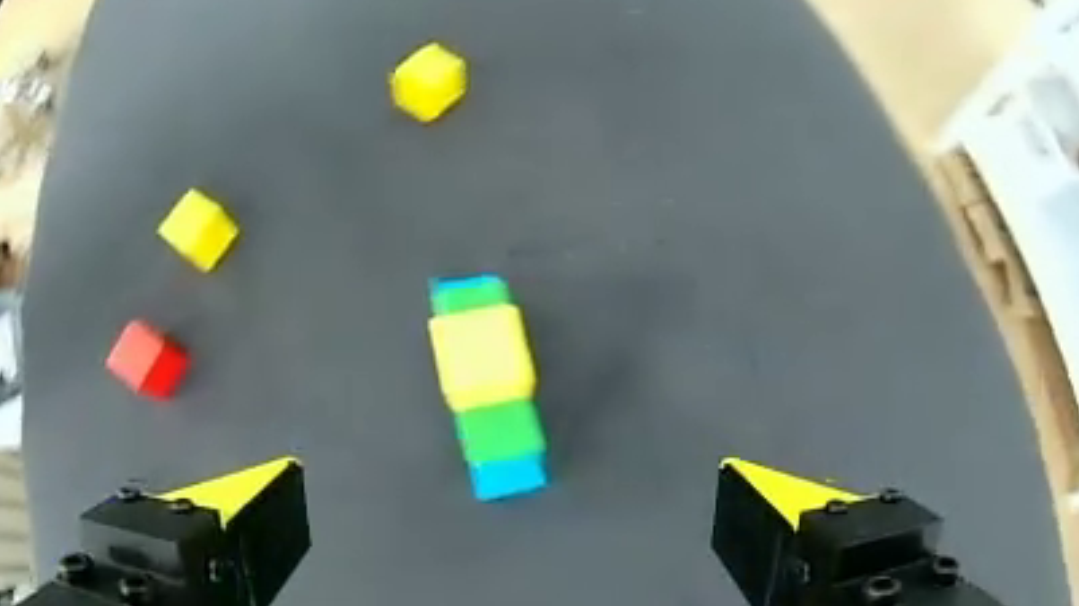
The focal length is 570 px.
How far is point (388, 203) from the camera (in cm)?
33.4
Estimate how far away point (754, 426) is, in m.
0.287
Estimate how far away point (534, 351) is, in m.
0.301
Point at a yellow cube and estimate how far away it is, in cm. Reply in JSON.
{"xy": [426, 84], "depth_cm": 33.6}
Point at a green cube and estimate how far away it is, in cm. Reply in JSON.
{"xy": [493, 434], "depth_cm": 22.4}
